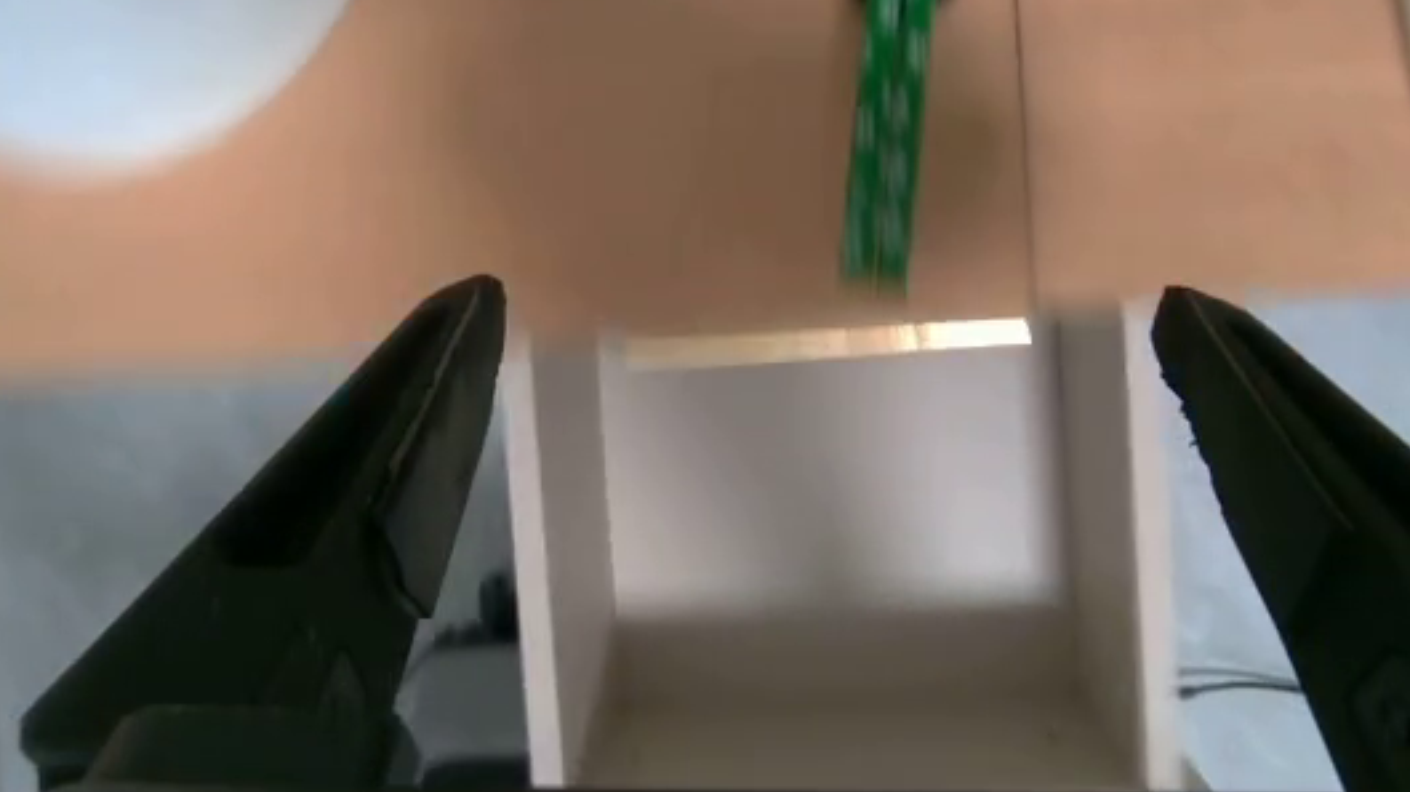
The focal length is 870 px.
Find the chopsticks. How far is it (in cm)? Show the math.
Position in the image: (888, 118)
Edge pixels: (860, 66), (927, 73)
Span in pixels = sqrt((927 - 860)^2 + (73 - 66)^2) = 67 px
True span: about 1.6 cm
Depth = focal length * true span / span in pixels = 870 * 1.6 / 67 = 20.8 cm
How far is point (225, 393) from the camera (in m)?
1.009
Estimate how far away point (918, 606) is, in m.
0.604
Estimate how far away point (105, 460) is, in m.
1.031
